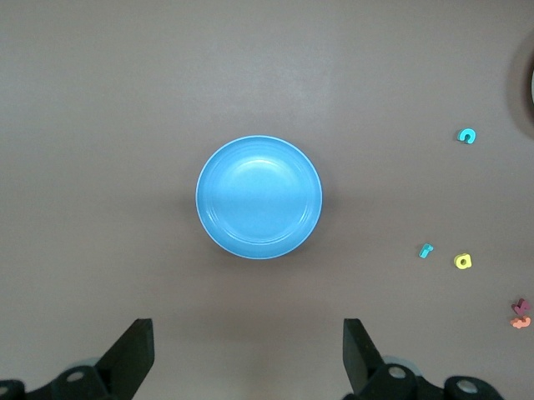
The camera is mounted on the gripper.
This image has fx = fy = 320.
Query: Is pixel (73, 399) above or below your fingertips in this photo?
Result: Below.
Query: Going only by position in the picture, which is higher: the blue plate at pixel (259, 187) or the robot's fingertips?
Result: The blue plate at pixel (259, 187).
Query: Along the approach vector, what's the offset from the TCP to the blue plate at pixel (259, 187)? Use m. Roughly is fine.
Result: 0.36m.
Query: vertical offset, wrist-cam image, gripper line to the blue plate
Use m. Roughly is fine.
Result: 0.06m up.
